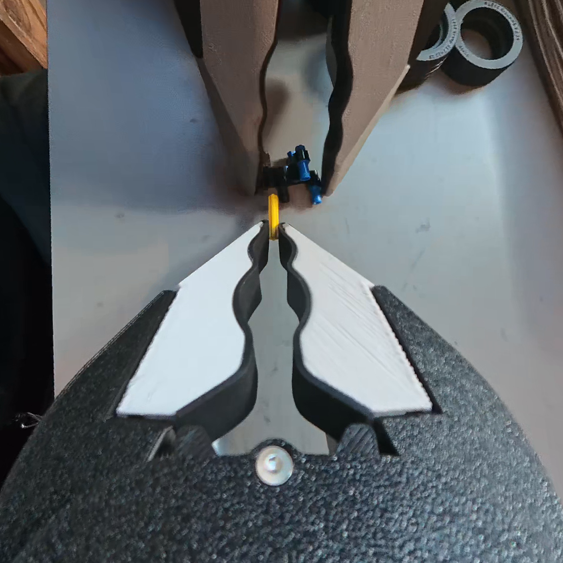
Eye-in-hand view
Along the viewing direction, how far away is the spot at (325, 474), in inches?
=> 2.1
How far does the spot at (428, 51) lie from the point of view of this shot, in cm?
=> 15.2
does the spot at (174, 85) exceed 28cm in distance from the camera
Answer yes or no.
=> no
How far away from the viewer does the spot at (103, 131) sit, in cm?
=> 15.2
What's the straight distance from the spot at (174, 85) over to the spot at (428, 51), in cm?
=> 12.8
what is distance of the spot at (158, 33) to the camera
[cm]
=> 15.7
